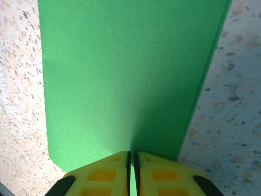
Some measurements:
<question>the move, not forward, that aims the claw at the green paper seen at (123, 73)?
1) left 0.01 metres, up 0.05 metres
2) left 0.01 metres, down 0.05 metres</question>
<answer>1</answer>
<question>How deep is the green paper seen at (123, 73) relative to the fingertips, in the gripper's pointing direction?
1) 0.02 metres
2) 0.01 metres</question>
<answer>2</answer>
